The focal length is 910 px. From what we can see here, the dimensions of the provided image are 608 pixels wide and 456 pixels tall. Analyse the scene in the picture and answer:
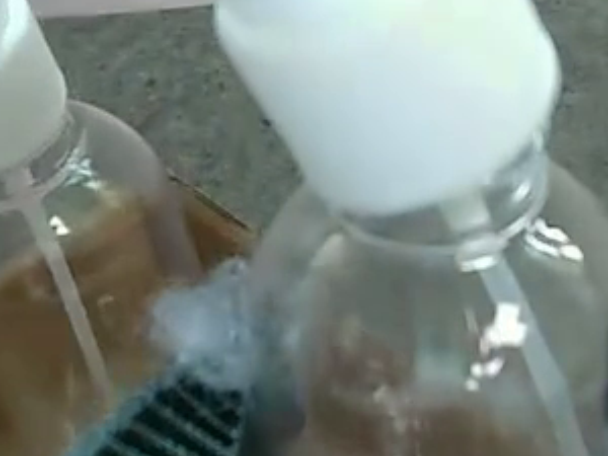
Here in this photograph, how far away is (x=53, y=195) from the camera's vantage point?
0.135m

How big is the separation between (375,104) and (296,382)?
43 mm

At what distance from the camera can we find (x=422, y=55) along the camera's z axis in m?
0.077

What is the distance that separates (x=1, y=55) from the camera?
0.376ft

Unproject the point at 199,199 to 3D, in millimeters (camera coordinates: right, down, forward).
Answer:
(-23, -6, 207)

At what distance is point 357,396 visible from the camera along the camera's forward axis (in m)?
0.107

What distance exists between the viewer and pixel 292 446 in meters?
0.114

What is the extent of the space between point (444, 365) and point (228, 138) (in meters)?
0.185

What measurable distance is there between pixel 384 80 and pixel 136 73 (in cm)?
23.8

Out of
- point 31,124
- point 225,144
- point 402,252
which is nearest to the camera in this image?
point 402,252

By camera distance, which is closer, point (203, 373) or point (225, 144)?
point (203, 373)

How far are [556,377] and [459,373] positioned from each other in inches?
0.44

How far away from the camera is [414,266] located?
0.320 ft

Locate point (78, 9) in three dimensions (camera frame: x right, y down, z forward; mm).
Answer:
(-81, -79, 330)

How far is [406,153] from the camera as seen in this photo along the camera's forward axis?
0.083 metres

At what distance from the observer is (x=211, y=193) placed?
10.33 inches

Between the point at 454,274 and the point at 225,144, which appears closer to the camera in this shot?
the point at 454,274
